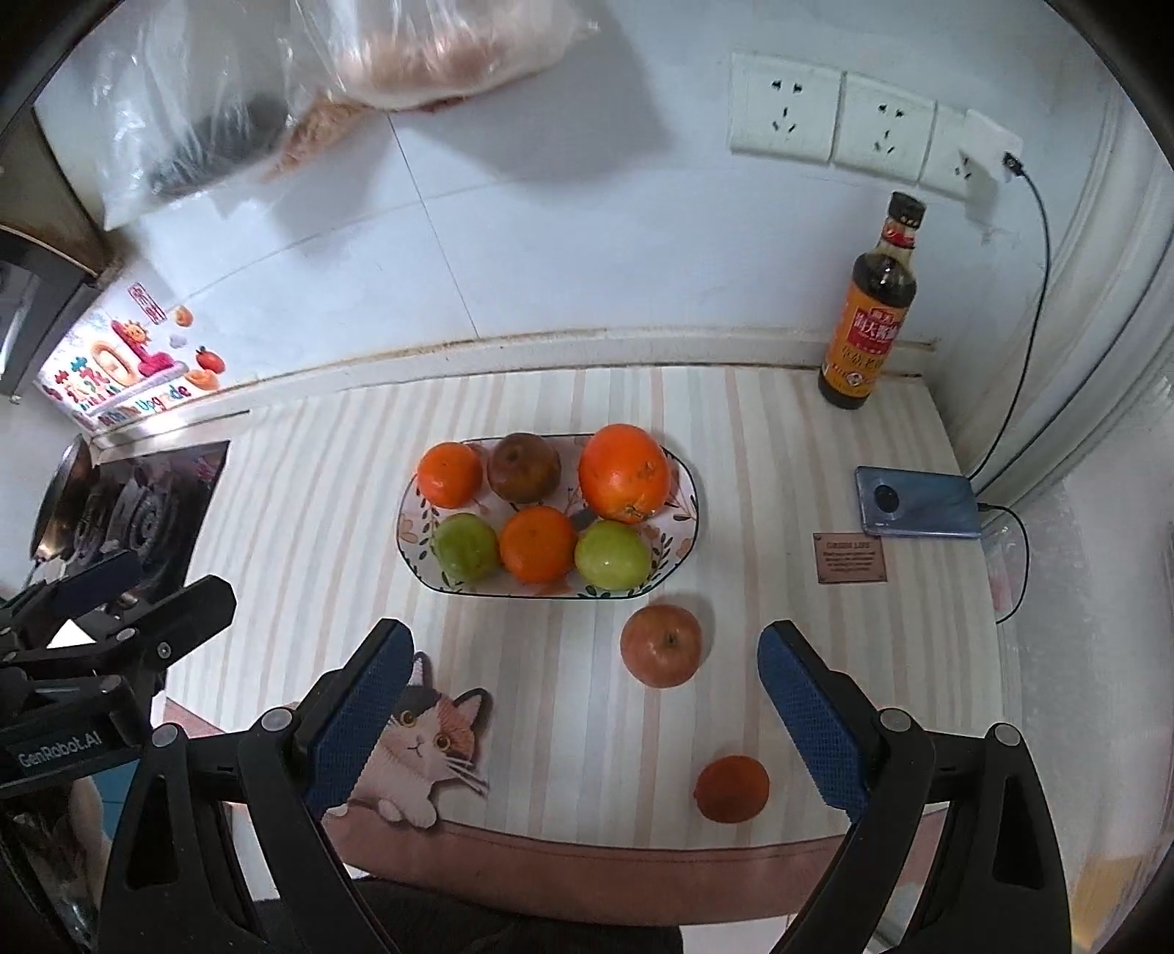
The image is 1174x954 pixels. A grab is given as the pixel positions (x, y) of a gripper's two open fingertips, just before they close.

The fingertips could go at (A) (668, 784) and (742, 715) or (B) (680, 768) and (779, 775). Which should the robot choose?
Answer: B

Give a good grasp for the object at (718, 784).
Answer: [[692, 822], [762, 750]]

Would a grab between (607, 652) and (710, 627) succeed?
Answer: Yes

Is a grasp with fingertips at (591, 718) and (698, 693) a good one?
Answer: No

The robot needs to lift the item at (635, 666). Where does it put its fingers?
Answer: [[607, 639], [712, 658]]

